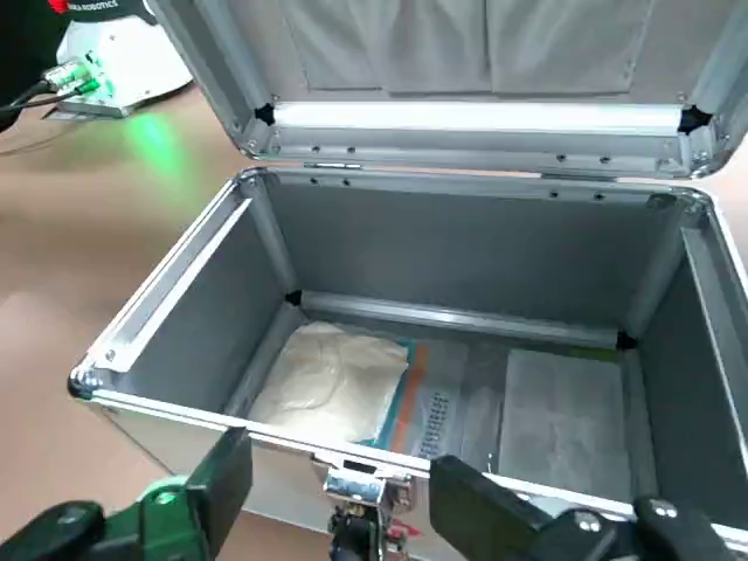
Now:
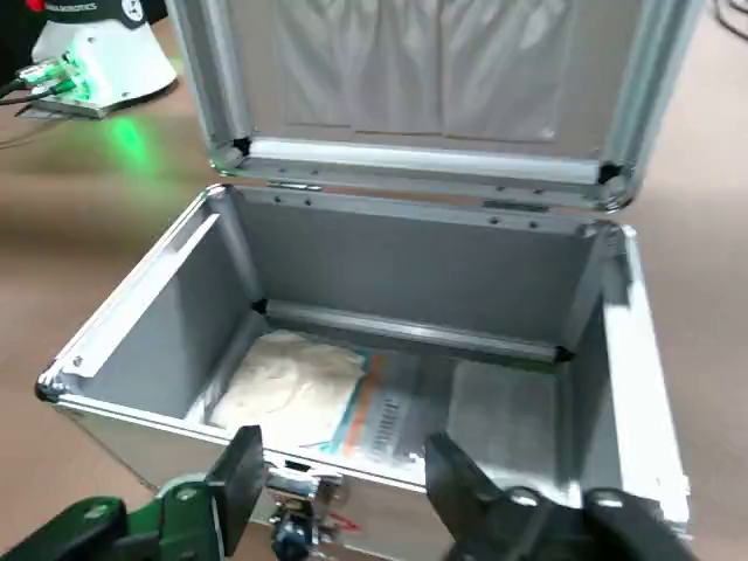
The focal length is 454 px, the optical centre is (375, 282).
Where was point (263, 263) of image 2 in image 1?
[297, 251]
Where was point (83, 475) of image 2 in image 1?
[118, 477]
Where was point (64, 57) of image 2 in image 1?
[88, 57]
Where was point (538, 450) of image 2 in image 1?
[607, 449]
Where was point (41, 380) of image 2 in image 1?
[73, 375]
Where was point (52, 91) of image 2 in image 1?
[76, 92]
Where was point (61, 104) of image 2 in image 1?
[85, 105]
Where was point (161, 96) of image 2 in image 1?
[183, 92]
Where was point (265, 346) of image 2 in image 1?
[303, 339]
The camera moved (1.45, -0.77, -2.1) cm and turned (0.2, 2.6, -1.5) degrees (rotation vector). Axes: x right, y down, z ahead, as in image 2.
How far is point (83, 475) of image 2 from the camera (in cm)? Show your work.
Same point in image 1: (118, 477)
Lens distortion: small
With the camera's turn undone = (118, 477) rotated by (-0.2, -2.6, 1.5) degrees = (84, 477)
Parallax in y = 477 − 475 = 2 px, too small to triangulate
Depth by eye ≈ 28.4 cm
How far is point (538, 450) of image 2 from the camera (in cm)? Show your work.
Same point in image 1: (607, 449)
Lens distortion: small
With the camera's turn undone = (607, 449) rotated by (-0.2, -2.6, 1.5) degrees = (578, 453)
Parallax in x = 578 − 538 = 40 px
Pixels from centre = 578 − 375 = 203 px
Depth = (focal length × move right − pixels from centre × move ahead) ÷ parallax = (454 × 1.45 − 203 × (-2.1)) ÷ 40 = (658.3 − (-426.3)) ÷ 40 = 1084.6 ÷ 40 = 27.1 cm
